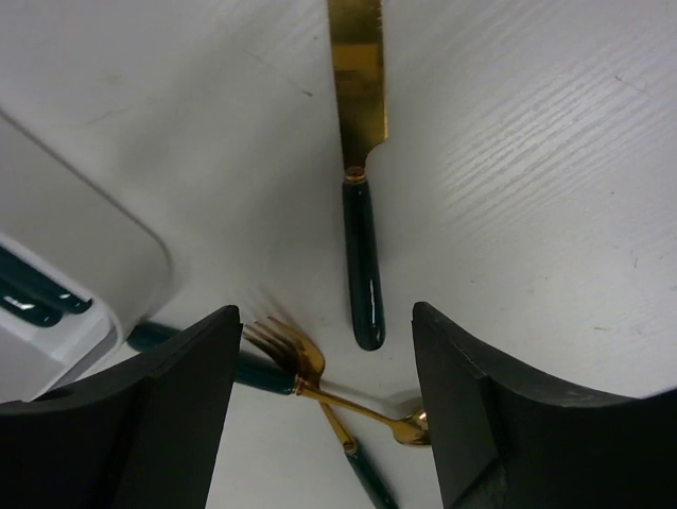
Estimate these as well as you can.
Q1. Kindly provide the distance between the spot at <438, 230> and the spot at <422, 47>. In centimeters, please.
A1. 6 centimeters.

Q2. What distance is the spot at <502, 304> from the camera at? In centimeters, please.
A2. 18 centimeters.

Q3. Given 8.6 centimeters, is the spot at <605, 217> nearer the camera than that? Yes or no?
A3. No.

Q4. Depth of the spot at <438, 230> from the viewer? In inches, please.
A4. 6 inches.

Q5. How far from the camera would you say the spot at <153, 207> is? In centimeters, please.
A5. 17 centimeters.

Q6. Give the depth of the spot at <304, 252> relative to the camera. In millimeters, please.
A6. 172 millimeters.

